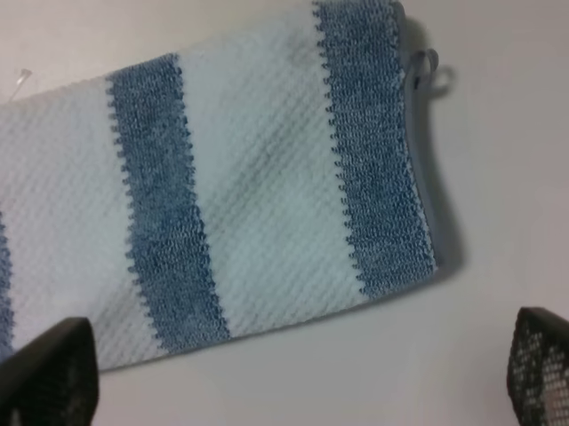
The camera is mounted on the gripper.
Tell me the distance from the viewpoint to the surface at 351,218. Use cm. Around 32.4 cm.
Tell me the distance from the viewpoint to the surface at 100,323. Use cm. Around 35.5 cm.
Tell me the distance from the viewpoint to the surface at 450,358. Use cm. Around 36.4 cm.
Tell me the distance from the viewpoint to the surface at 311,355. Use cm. Around 37.1 cm.
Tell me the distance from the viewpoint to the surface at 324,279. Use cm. Around 33.2 cm.
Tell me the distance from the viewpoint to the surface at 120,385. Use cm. Around 38.3 cm.
